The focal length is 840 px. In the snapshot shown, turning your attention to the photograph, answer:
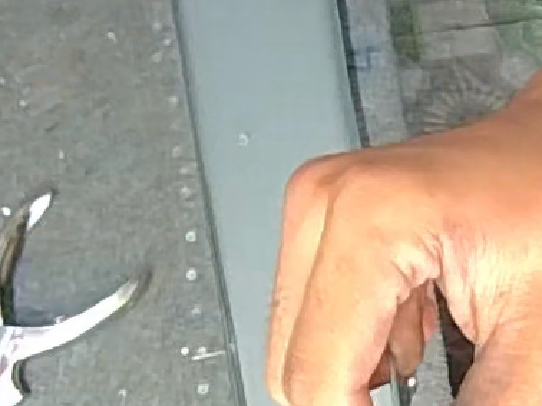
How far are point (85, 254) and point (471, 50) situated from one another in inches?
45.18

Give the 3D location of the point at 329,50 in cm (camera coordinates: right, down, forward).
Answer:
(4.1, -10.5, 59.0)

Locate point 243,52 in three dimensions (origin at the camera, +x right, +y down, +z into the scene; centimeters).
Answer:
(-1.9, -10.3, 58.9)

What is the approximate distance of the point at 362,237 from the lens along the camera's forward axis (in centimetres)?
20.5

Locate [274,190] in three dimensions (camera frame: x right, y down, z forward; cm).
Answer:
(0.3, -0.8, 55.1)

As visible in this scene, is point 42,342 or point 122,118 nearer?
point 42,342

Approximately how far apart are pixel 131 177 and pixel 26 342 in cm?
13.0

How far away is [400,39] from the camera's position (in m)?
1.55

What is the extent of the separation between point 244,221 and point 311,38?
0.14 metres

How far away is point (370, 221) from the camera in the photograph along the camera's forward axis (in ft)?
0.67

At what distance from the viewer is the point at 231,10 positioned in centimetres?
60.3

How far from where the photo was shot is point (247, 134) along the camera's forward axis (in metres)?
0.56

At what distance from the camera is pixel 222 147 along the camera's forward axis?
1.836 feet

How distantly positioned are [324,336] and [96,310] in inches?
14.56

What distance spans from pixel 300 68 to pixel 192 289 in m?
0.17

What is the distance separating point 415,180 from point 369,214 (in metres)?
0.01

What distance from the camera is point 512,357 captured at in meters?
0.21

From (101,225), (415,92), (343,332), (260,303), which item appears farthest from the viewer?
(415,92)

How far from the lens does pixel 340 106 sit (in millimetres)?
569

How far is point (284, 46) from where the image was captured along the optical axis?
59.0 centimetres

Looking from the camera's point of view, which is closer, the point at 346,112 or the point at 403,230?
the point at 403,230

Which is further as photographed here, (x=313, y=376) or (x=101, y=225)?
(x=101, y=225)

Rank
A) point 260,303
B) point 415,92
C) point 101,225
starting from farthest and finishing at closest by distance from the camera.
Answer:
point 415,92, point 101,225, point 260,303
